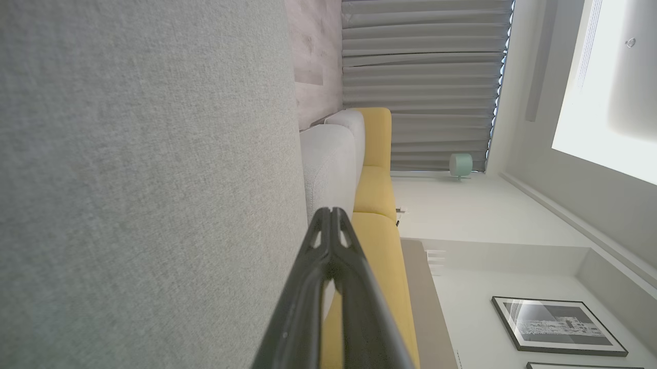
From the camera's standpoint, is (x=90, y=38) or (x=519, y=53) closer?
(x=90, y=38)

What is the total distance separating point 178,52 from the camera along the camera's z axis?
0.142 m

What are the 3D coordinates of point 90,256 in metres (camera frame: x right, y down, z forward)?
(-0.099, 0.026, 0.100)

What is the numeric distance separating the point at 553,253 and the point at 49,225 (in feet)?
8.476

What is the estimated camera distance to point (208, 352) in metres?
0.170

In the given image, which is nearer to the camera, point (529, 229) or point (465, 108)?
point (529, 229)

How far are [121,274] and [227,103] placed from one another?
13.2cm

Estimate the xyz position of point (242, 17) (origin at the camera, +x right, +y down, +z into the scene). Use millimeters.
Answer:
(-74, -154, 212)

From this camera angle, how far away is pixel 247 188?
8.55 inches

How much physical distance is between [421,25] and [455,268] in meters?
2.850

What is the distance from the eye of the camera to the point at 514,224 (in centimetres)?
213.9

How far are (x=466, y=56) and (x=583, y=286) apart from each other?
2.732m

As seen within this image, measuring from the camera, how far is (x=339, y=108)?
3.120 m

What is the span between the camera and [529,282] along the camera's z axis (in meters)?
1.888

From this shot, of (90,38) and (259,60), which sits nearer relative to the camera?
(90,38)

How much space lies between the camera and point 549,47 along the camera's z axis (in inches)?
101.76

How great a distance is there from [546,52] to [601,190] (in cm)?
168.7

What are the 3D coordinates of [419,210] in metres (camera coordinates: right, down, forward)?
(0.898, 0.148, 2.464)

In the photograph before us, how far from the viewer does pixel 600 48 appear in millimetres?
2092

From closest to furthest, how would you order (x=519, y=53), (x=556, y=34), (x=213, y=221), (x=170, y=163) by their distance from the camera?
(x=170, y=163) < (x=213, y=221) < (x=556, y=34) < (x=519, y=53)

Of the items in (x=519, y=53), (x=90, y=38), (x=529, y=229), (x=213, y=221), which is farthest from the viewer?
(x=519, y=53)

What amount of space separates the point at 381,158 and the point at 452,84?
1.465 metres

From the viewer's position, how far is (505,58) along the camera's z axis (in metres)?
2.959
